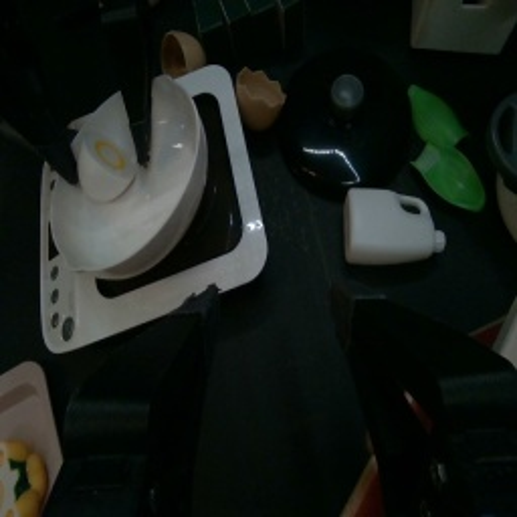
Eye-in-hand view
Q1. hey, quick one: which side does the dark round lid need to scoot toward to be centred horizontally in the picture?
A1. left

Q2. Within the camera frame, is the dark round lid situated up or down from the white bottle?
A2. up

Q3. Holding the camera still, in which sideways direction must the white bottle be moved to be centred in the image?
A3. left

